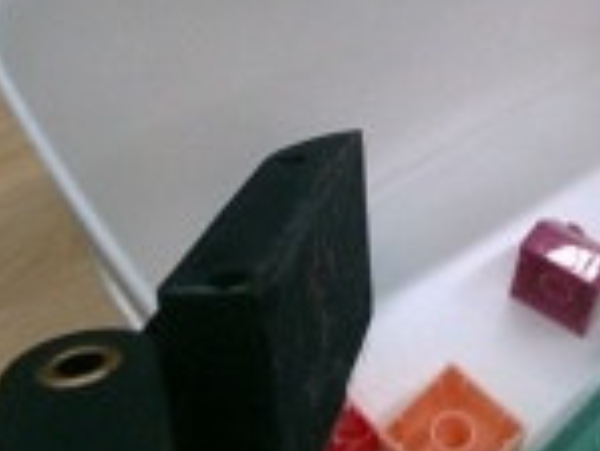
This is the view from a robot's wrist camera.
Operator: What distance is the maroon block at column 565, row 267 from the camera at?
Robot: 28.7 cm
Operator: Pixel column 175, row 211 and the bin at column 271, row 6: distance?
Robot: 7.3 cm
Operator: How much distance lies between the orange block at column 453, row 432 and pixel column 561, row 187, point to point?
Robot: 12.3 cm
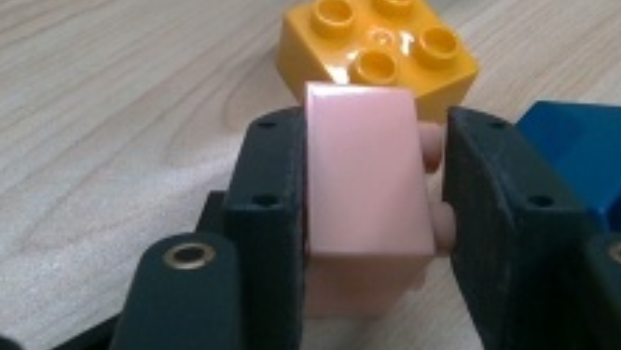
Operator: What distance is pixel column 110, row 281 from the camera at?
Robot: 11.5 cm
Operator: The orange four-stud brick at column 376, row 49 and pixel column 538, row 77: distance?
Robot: 5.7 cm
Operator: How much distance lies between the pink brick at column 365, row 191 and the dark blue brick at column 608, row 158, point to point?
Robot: 5.3 cm
